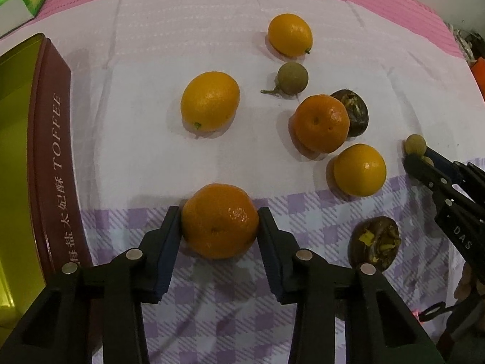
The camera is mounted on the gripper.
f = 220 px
Question: will need to grip the orange at (220, 220), how wide is it
Measure in millimetres.
Answer: 39

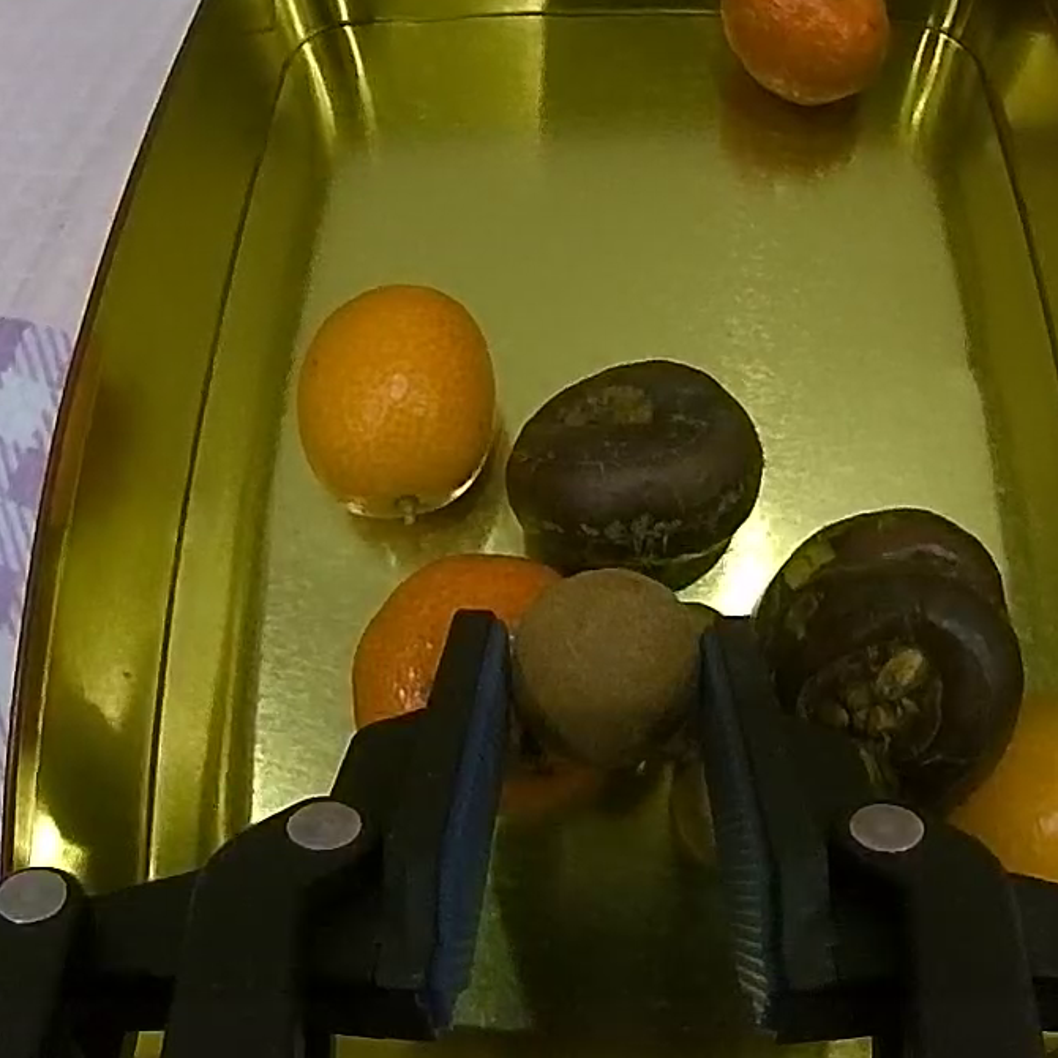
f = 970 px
Question: will need to grip the orange fruit at (395, 392), how wide is it
Measure in millimetres.
Answer: 34

